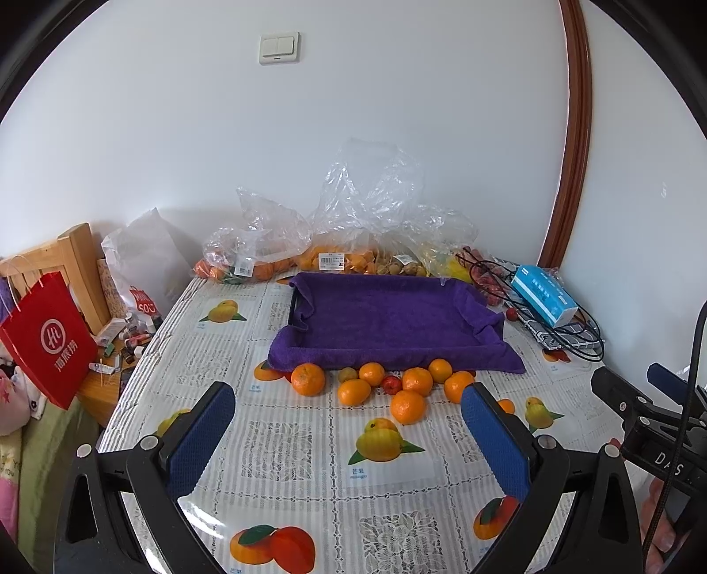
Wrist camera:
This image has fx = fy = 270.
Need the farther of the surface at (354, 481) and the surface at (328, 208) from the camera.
The surface at (328, 208), I'd say.

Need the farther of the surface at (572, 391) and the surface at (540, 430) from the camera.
The surface at (572, 391), I'd say.

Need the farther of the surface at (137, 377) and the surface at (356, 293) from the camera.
The surface at (356, 293), I'd say.

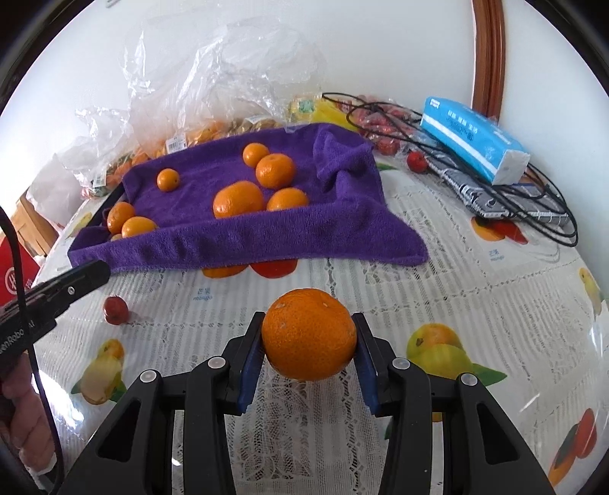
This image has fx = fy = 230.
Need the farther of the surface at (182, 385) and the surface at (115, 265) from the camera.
The surface at (115, 265), I'd say.

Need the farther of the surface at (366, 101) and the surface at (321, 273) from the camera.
The surface at (366, 101), I'd say.

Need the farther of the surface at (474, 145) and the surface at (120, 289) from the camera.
The surface at (474, 145), I'd say.

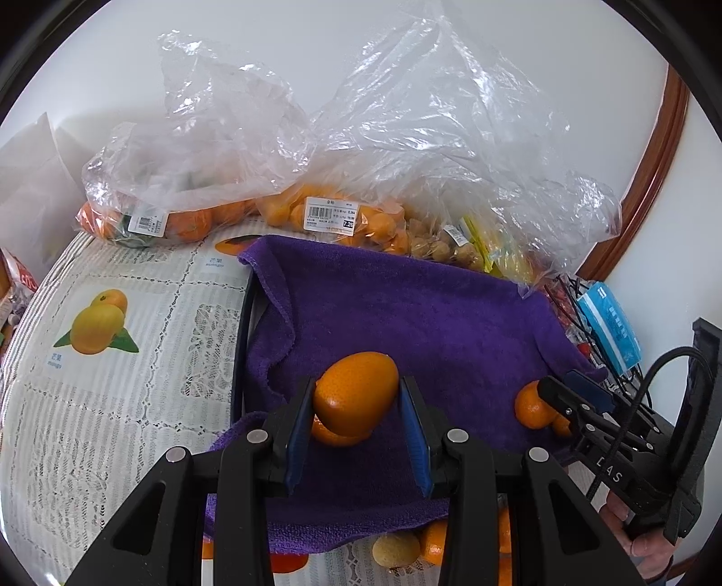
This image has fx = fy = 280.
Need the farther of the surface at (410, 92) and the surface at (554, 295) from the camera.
The surface at (554, 295), I'd say.

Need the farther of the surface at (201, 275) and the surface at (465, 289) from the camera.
The surface at (465, 289), I'd say.

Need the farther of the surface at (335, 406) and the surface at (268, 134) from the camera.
The surface at (268, 134), I'd say.

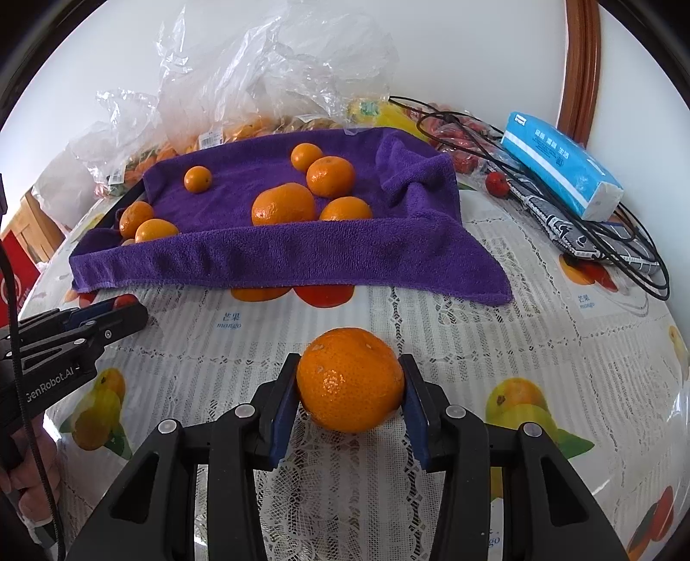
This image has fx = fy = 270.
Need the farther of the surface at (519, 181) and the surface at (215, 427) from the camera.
The surface at (519, 181), I'd say.

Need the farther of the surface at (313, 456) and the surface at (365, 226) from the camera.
The surface at (365, 226), I'd say.

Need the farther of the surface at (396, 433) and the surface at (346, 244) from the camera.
The surface at (346, 244), I'd say.

